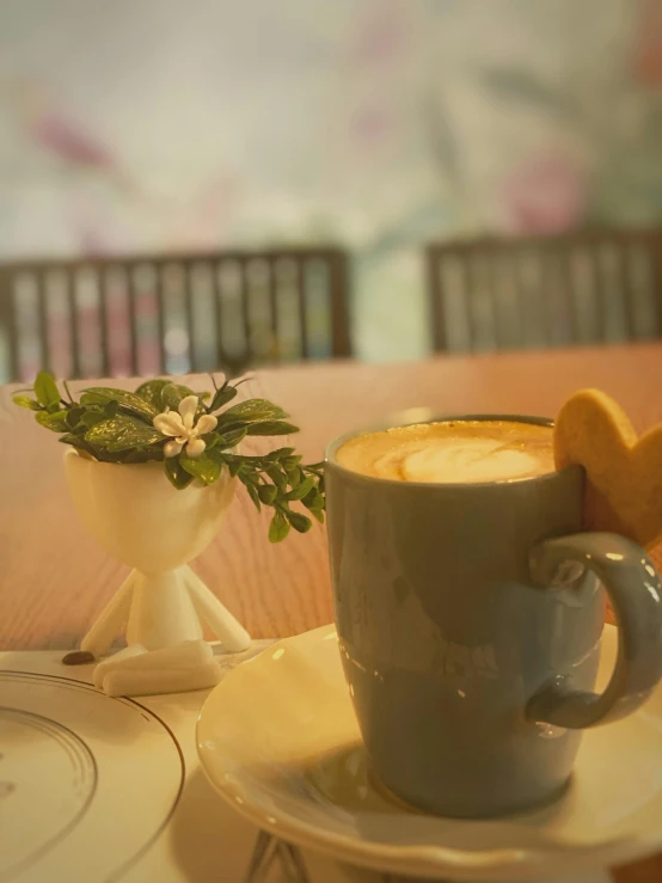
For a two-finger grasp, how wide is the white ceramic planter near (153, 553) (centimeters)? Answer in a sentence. A gripper closing on the white ceramic planter near (153, 553) needs an opening of about 7.2 centimeters.
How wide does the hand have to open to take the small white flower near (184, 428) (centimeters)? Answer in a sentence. The span of the small white flower near (184, 428) from edge to edge is 2.4 centimeters.
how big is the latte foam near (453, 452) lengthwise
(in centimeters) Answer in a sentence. End to end, the latte foam near (453, 452) spans about 7.0 centimeters.
